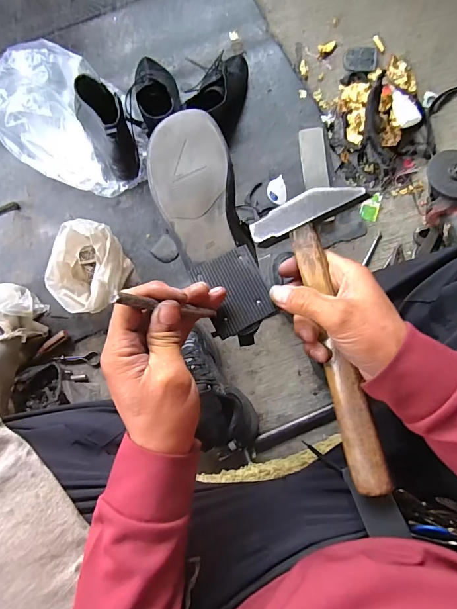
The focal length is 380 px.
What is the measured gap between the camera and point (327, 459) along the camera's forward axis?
38.5cm

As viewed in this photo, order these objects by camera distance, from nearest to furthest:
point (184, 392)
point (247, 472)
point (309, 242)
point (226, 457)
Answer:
point (184, 392) → point (309, 242) → point (247, 472) → point (226, 457)

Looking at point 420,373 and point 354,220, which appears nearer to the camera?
point 420,373

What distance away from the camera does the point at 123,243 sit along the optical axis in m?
0.723

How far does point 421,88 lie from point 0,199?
827 millimetres

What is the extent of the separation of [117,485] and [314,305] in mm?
199

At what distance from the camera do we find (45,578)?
313 mm

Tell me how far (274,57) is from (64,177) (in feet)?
1.514

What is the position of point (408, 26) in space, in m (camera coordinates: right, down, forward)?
(0.341, -0.527, 0.731)

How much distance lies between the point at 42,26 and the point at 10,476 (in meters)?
0.819

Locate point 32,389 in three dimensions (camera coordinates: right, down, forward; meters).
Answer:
(-0.336, 0.146, 0.647)

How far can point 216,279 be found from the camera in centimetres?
34.0

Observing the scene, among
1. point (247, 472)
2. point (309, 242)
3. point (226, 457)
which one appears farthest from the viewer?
point (226, 457)

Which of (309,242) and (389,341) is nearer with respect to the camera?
(389,341)

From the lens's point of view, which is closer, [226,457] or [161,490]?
[161,490]

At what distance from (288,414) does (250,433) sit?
0.087m

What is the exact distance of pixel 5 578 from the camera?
309mm

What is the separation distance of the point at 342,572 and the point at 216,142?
0.368 m

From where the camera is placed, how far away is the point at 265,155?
29.07 inches

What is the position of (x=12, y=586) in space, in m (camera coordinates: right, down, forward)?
(-0.178, 0.232, 0.308)

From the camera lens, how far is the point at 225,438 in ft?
1.969

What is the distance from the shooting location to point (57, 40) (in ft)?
2.438

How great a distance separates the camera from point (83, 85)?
0.602 meters
